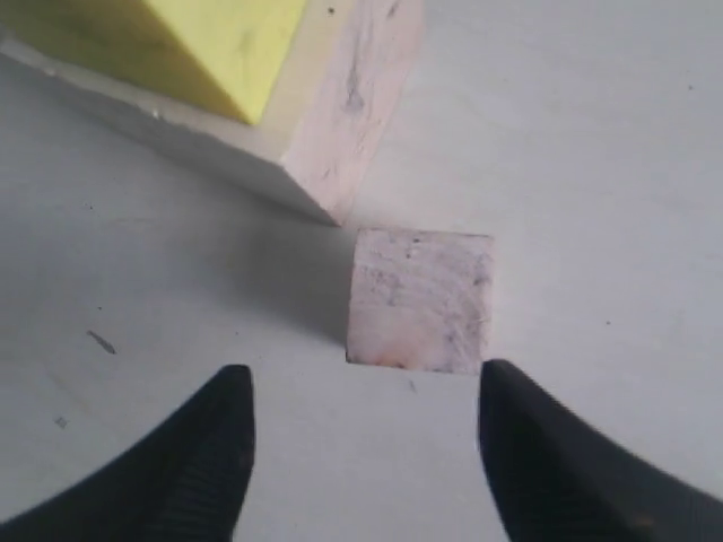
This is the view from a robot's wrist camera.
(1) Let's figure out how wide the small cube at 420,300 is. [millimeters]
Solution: 38
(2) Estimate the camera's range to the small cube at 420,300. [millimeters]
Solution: 155
